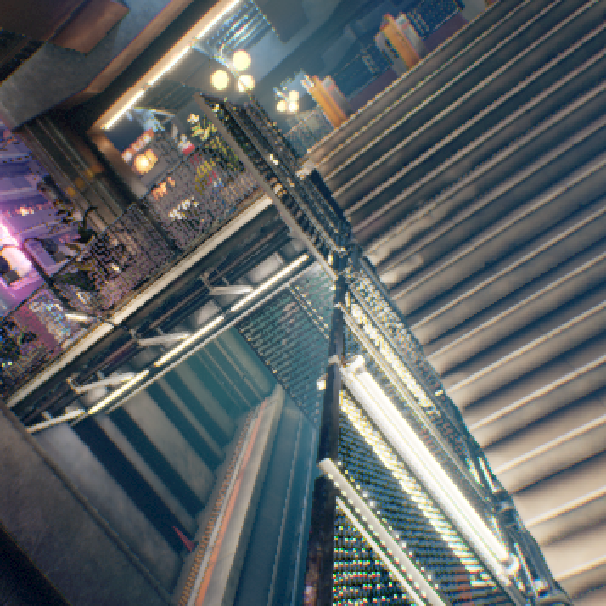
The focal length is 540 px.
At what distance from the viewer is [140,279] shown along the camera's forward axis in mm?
9895

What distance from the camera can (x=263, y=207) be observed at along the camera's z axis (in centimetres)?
938

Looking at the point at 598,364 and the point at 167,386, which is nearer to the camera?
the point at 598,364

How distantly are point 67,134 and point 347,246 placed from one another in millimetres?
16587

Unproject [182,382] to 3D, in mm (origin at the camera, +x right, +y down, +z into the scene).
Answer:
(-4475, 2889, 19267)

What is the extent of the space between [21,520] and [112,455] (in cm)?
603

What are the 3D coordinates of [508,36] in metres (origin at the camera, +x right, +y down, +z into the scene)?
(2.69, -3.60, 7.80)

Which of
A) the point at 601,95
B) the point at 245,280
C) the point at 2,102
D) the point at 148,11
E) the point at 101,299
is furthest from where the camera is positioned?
the point at 2,102

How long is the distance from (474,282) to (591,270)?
1021 millimetres

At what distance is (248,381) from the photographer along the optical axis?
2124 cm

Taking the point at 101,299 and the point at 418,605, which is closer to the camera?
the point at 418,605

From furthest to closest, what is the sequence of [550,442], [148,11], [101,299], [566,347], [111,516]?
[148,11], [111,516], [101,299], [566,347], [550,442]

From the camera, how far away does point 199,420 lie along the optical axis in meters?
19.4

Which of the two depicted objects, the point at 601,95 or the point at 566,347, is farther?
the point at 601,95

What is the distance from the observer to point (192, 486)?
16.2m

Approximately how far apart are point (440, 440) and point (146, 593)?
24.7ft

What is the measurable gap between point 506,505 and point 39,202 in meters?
44.5

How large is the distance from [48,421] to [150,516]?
428cm

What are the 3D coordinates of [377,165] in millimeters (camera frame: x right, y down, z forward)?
(957, -1888, 7667)

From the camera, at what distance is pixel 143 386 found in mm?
14358

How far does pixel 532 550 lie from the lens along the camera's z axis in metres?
4.69

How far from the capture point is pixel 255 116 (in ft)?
27.9

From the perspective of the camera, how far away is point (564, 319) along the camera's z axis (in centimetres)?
529
